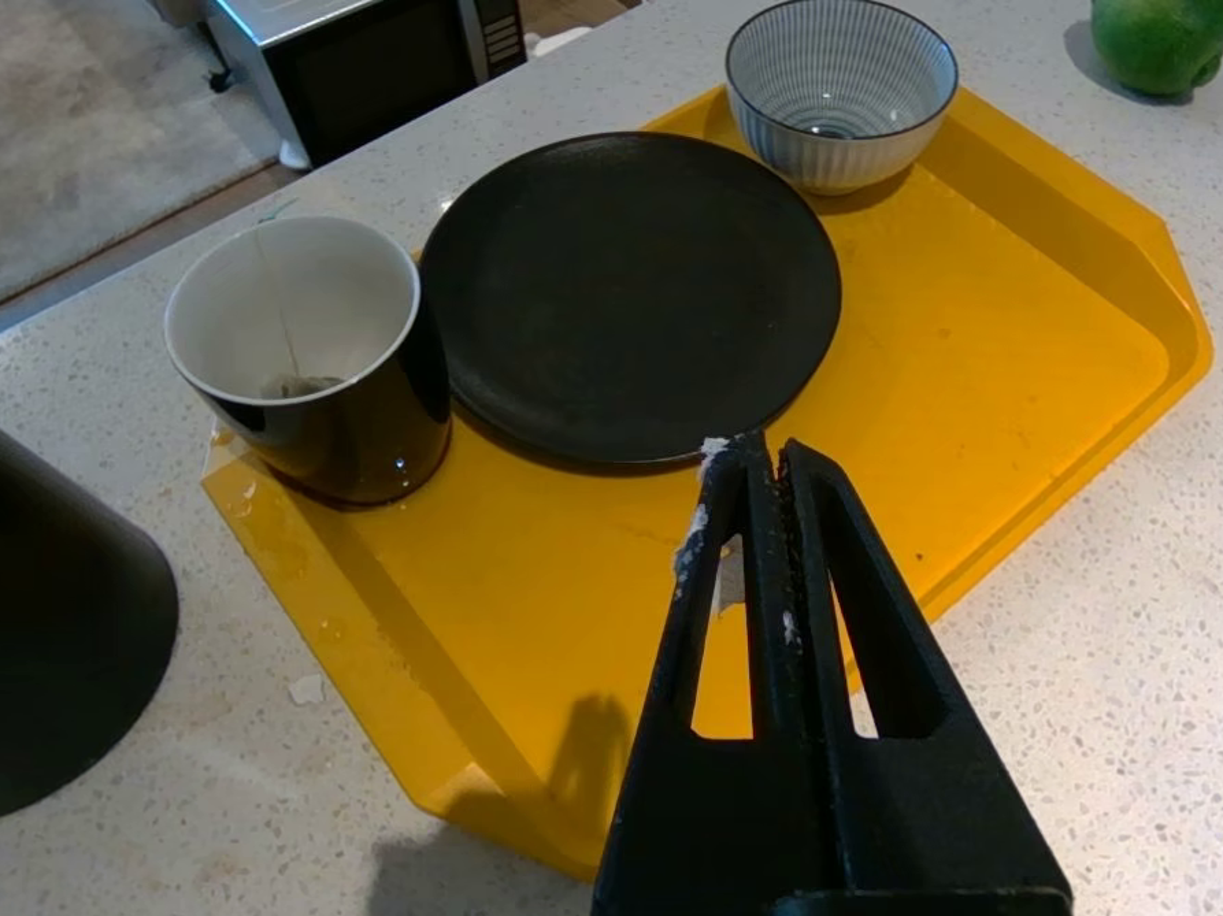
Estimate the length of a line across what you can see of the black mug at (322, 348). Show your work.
True size ≈ 11.8 cm
Opposite edges: (232, 239), (429, 479)
Size in the image = √((429 − 232)² + (479 − 239)²) = 310 px
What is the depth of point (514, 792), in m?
0.315
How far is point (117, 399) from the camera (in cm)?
42.4
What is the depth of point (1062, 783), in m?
0.337
